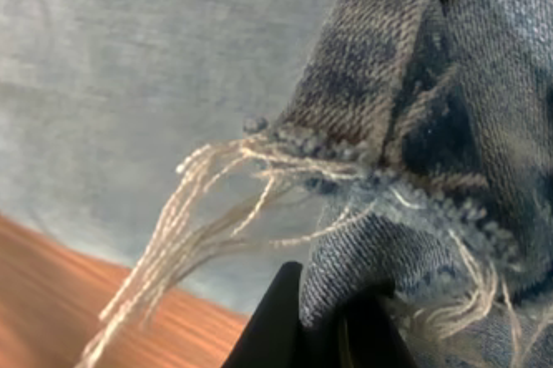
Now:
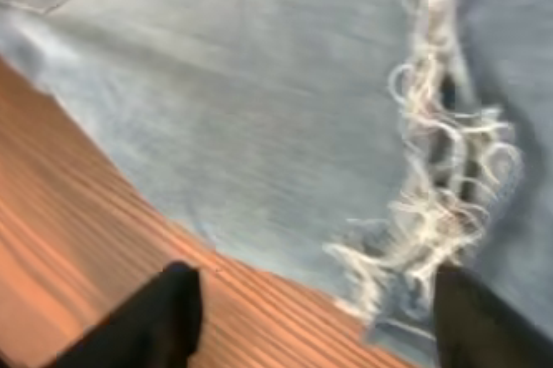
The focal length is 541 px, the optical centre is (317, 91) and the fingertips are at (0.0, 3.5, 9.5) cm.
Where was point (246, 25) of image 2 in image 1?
[54, 43]
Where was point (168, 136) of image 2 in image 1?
[3, 151]
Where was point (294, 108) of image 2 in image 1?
[97, 113]
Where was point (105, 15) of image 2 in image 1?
out of view
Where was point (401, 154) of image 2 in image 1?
[182, 144]
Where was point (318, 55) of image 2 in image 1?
[111, 63]
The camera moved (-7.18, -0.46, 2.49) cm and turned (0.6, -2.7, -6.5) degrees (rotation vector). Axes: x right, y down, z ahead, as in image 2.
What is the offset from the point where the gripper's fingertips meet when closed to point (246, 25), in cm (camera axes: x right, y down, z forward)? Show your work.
Same point in image 1: (54, 43)
Lens distortion: small
Corrected for the turn = (54, 43) rotated by (-0.6, 2.7, 6.5) degrees = (92, 22)
Shift in x = 92 - 246 = -154 px
Pixels from centre = 92 - 317 = -225 px
Depth = (focal length * move right - pixels from centre * move ahead) / shift = (541 * (-7.18) - (-225) * 2.49) / (-154) = (-3884.38 - (-560.25)) / (-154) = -3324.13 / (-154) = 21.6 cm
Right of the camera = (x - centre x) * depth / focal length = (246 - 317) * 21.6 / 541 = -2.8 cm
Down from the camera = (y - centre y) * depth / focal length = (25 - 91) * 21.6 / 541 = -2.6 cm
Offset = (right, down, depth) - fingertips = (-2.8, -2.6, 21.6) - (0.0, 3.5, 9.5) = (-2.8, -6.1, 12.1) cm
If I closed now, would that point be between the fingertips? no
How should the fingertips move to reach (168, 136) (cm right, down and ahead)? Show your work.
Same point in image 1: (3, 151)
Lens distortion: small
Corrected for the turn = (3, 151) rotated by (-0.6, 2.7, 6.5) degrees = (31, 121)
Shift in x = 31 - 168 = -137 px
Pixels from centre = 31 - 317 = -286 px
Depth = (focal length * move right - pixels from centre * move ahead) / shift = (541 * (-7.18) - (-286) * 2.49) / (-137) = (-3884.38 - (-712.14)) / (-137) = -3172.24 / (-137) = 23.2 cm
Right of the camera = (x - centre x) * depth / focal length = (168 - 317) * 23.2 / 541 = -6.4 cm
Down from the camera = (y - centre y) * depth / focal length = (136 - 91) * 23.2 / 541 = 1.9 cm
Offset = (right, down, depth) - fingertips = (-6.4, 1.9, 23.2) - (0.0, 3.5, 9.5) = (-6.4, -1.6, 13.7) cm
If I closed now, would that point be between the fingertips? no
